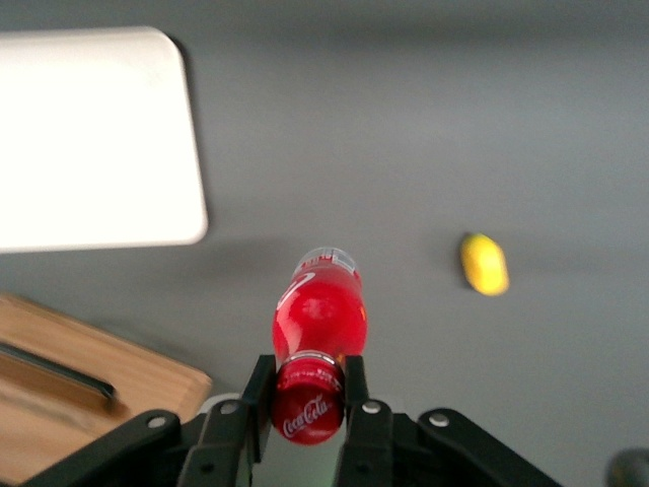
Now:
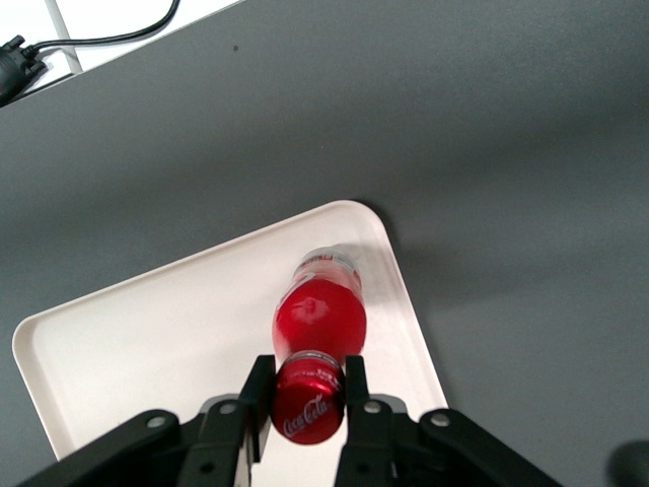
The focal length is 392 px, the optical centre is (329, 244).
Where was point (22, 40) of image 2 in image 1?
out of view
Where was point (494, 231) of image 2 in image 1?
[252, 86]
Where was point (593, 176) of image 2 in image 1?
[317, 70]
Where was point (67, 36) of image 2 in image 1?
out of view
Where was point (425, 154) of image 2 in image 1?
[219, 19]
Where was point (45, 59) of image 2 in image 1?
out of view
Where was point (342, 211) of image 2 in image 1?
[157, 40]
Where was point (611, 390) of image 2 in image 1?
[298, 205]
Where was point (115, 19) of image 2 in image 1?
out of view
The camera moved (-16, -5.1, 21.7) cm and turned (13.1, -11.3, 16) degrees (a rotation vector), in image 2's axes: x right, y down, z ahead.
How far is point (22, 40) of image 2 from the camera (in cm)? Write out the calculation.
In image 1: out of view, so can't triangulate
Estimated depth: about 32.6 cm
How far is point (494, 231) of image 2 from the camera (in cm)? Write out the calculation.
In image 1: (252, 86)
Lens distortion: small
Without the rotation = (252, 86) rotated by (-13.1, 11.3, -16) degrees = (307, 199)
Shift in x = 307 - 494 = -187 px
Pixels from centre = 307 - 329 = -22 px
Depth = (focal length * move right - pixels from centre * move ahead) / shift = (392 * (-16) - (-22) * 21.7) / (-187) = (-6272 - (-477.4)) / (-187) = -5794.6 / (-187) = 31.0 cm
